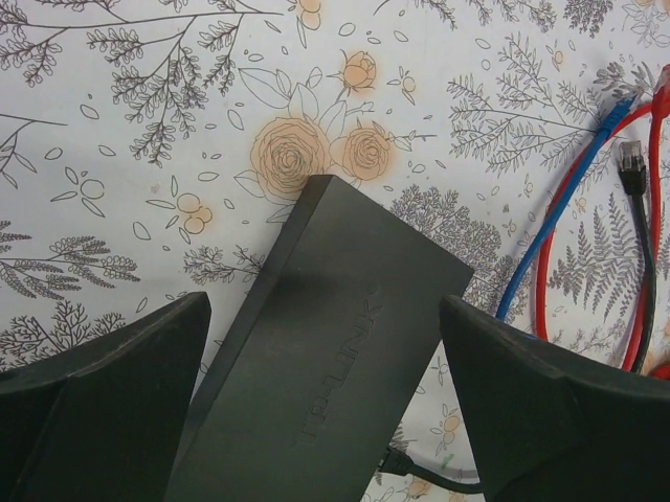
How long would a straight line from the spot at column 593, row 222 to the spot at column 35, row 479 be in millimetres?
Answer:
340 millimeters
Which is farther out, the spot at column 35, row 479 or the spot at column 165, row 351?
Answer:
The spot at column 165, row 351
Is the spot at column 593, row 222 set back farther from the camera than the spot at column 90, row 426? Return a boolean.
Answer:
True
